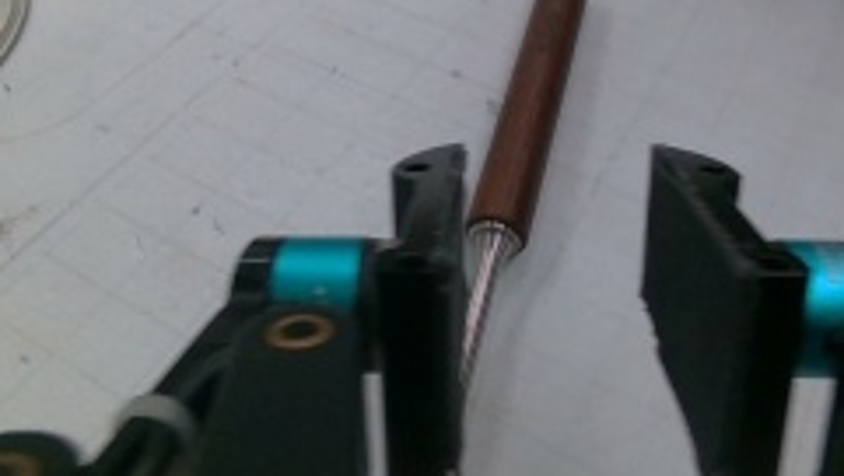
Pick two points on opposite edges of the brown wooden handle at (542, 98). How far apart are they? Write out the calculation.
Physical span: about 1.7 cm
Edge pixels: (508, 90), (562, 103)
Span in pixels = sqrt((562 - 508)^2 + (103 - 90)^2) = 56 px
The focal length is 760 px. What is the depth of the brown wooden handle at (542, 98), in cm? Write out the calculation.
Distance from the camera = focal length * physical span / span in pixels = 760 * 1.7 / 56 = 23.1 cm
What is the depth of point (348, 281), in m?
0.083
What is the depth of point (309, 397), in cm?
6.3
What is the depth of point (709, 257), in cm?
8.2
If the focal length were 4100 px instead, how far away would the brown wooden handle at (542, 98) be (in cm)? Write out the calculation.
Distance from the camera = focal length * physical span / span in pixels = 4100 * 1.7 / 56 = 124.5 cm
